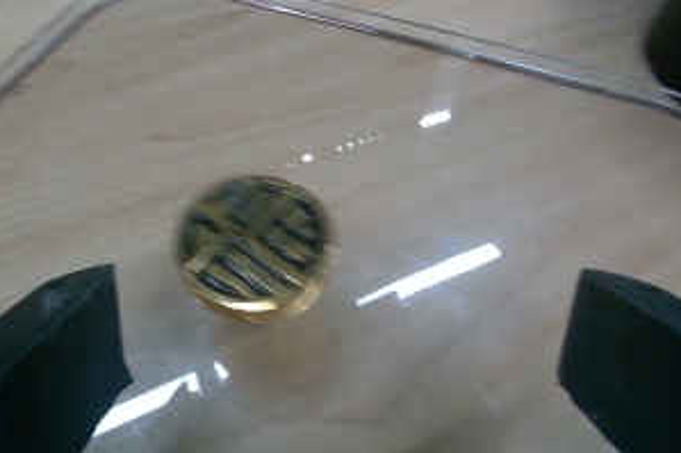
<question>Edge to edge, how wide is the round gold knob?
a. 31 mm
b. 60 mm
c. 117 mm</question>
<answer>a. 31 mm</answer>
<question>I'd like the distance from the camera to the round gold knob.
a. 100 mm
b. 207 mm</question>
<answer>a. 100 mm</answer>
